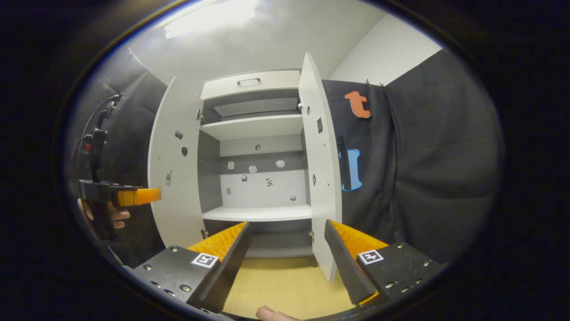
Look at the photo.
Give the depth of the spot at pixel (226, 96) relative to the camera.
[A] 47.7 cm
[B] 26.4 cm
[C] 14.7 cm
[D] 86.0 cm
A

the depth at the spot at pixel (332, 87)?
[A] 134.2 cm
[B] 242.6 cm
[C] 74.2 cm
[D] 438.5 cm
C

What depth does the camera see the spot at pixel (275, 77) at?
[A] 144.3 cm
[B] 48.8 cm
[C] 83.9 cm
B

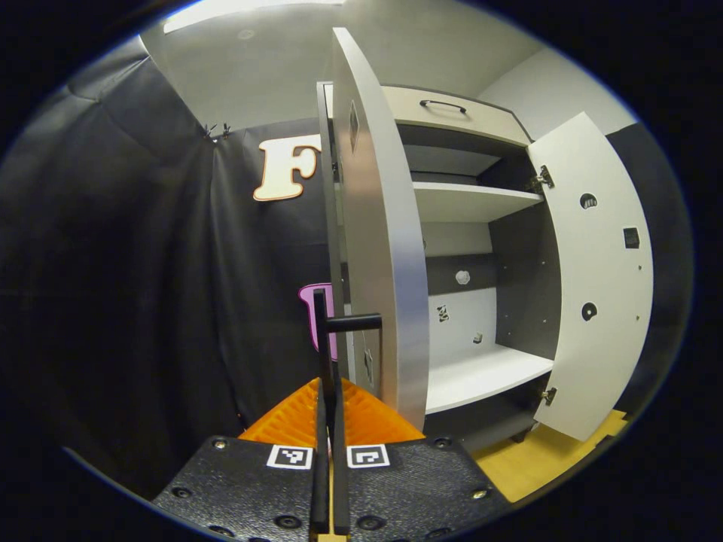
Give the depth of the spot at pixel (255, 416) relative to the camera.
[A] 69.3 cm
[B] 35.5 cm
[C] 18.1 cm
A

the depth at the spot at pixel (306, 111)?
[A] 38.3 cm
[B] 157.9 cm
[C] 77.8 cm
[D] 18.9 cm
C

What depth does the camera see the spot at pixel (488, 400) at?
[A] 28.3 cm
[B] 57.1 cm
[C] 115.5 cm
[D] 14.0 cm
B

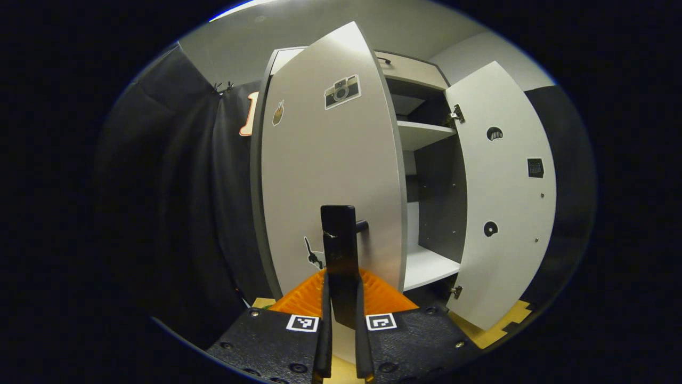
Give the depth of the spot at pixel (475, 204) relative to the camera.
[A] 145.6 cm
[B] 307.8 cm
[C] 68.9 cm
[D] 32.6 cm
D

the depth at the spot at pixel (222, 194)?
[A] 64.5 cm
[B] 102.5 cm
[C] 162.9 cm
A

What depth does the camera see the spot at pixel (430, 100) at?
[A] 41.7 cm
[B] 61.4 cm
A

